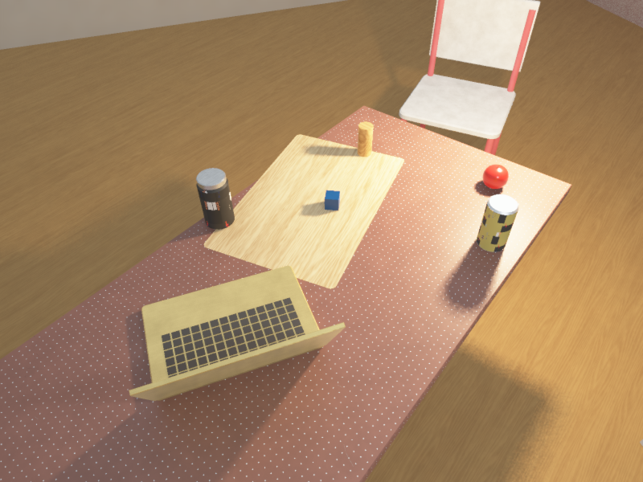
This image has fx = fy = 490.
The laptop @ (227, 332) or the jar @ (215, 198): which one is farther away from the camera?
The jar.
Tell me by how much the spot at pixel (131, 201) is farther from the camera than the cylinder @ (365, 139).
1.11 meters.
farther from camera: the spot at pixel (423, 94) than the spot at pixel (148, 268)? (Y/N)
Y.
